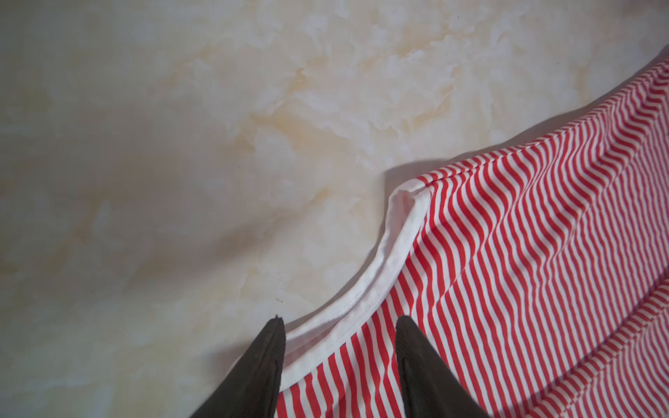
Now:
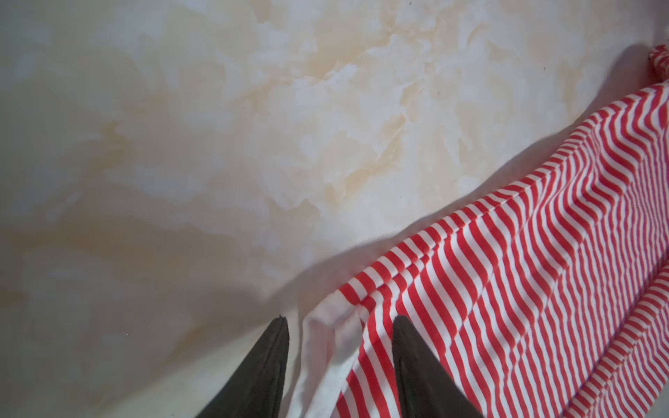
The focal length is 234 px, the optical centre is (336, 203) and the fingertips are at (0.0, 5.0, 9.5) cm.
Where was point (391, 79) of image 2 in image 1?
[445, 61]
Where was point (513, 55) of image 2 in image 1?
[531, 53]
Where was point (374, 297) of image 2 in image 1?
[438, 183]
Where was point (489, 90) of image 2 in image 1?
[514, 74]
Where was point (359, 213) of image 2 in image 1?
[422, 140]
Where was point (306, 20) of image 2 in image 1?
[396, 24]
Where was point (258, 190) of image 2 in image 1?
[365, 115]
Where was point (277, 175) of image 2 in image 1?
[376, 108]
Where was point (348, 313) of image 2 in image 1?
[423, 188]
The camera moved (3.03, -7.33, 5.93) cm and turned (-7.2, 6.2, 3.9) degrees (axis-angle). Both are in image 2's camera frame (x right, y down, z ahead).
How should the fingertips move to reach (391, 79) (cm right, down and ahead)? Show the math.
Match in image 1: (445, 61)
Lens distortion: small, but non-square pixels can throw off triangulation
Depth ~ 11.4 cm
Right of the camera ~ 2.7 cm
Down from the camera ~ -5.7 cm
Offset = (right, down, depth) - fingertips = (2.7, -5.7, 11.4) - (0.0, 5.0, 9.5) = (2.7, -10.7, 1.9) cm
Would the fingertips close on that exact spot? no
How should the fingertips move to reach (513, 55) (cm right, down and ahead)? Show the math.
Match in image 1: (531, 53)
Lens distortion: small, but non-square pixels can throw off triangulation
Depth ~ 14.1 cm
Right of the camera ~ 10.7 cm
Down from the camera ~ -8.4 cm
Offset = (right, down, depth) - fingertips = (10.7, -8.4, 14.1) - (0.0, 5.0, 9.5) = (10.7, -13.4, 4.6) cm
Would the fingertips close on that exact spot? no
